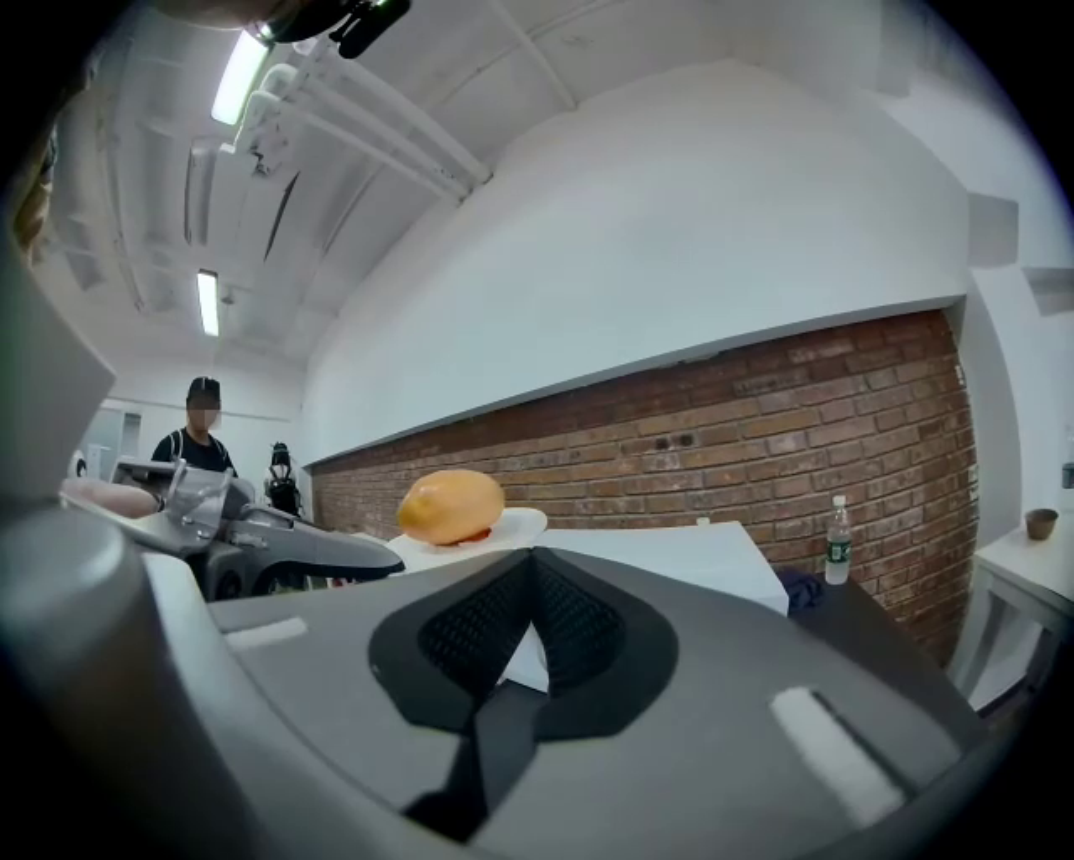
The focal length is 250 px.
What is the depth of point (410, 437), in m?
1.45
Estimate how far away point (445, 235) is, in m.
1.25
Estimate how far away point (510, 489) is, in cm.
100.8
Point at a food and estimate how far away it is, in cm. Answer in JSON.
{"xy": [453, 506], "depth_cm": 19.1}
